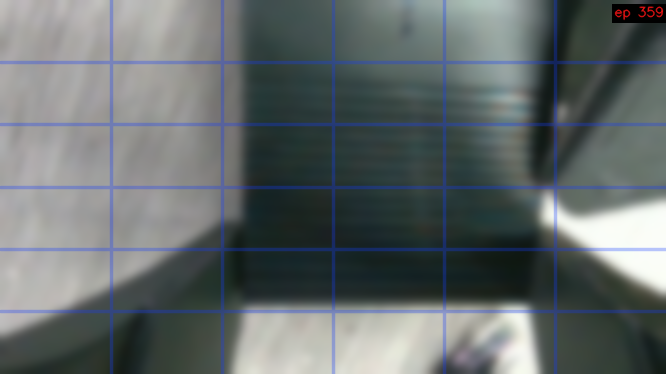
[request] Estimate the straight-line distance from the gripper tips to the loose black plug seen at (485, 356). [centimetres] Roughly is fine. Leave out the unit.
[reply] 6
